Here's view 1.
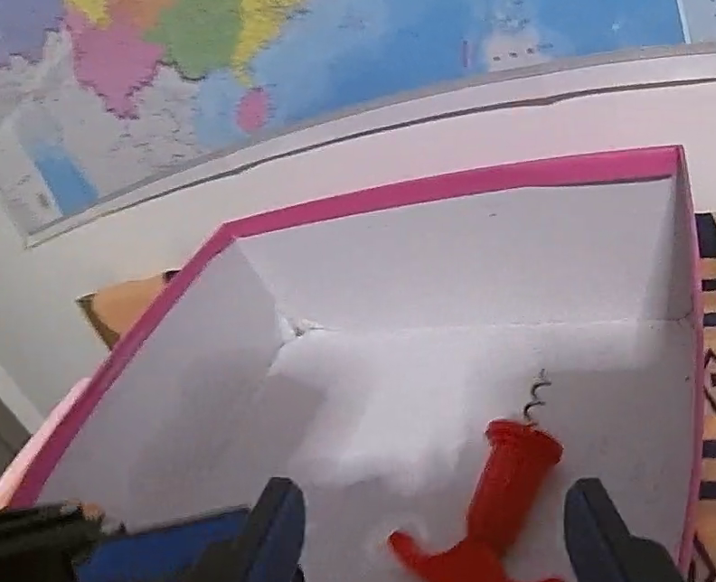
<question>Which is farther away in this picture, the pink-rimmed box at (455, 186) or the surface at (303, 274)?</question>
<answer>The surface at (303, 274).</answer>
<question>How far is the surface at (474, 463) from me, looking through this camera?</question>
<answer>About 0.259 metres.</answer>
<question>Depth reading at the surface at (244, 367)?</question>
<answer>About 0.382 metres.</answer>
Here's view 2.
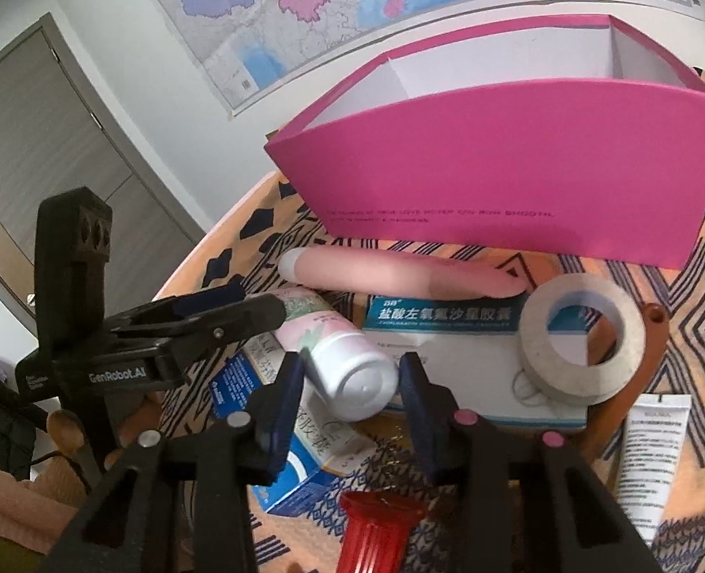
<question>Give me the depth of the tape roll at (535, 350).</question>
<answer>About 0.100 metres.</answer>
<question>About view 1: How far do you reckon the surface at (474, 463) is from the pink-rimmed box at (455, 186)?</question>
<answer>About 0.139 metres.</answer>
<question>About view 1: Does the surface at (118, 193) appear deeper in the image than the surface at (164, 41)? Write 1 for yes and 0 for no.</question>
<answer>1</answer>
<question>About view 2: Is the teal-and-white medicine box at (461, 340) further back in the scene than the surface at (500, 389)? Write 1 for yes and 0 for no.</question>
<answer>1</answer>
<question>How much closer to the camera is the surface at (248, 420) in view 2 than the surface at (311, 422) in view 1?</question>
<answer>0.264 metres.</answer>
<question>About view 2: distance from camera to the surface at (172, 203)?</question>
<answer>About 1.178 metres.</answer>
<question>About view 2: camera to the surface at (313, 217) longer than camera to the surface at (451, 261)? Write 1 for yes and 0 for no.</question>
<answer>1</answer>
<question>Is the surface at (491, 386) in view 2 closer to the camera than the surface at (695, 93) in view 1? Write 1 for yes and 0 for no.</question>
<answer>1</answer>
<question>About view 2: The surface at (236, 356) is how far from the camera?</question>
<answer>About 0.188 metres.</answer>
